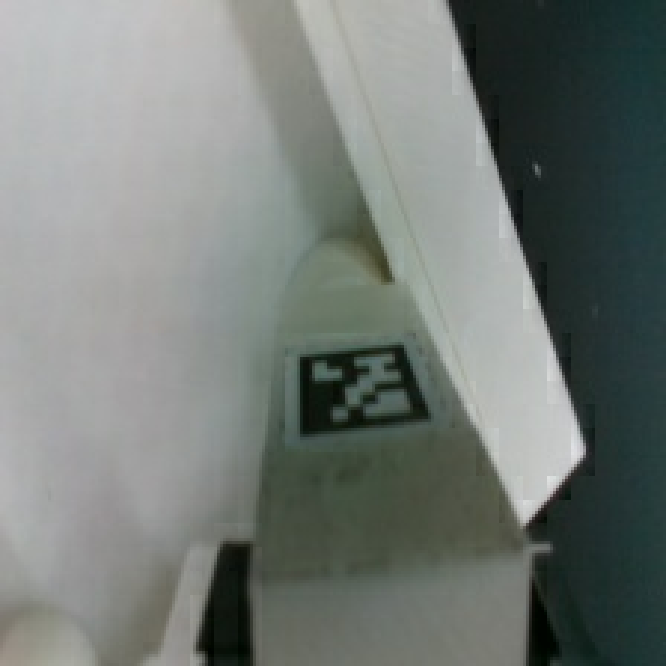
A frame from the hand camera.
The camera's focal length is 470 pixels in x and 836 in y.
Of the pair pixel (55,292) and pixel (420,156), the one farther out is pixel (55,292).
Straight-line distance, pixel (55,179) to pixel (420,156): 97 mm.
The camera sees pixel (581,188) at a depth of 140 mm.
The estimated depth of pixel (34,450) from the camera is 139 mm.
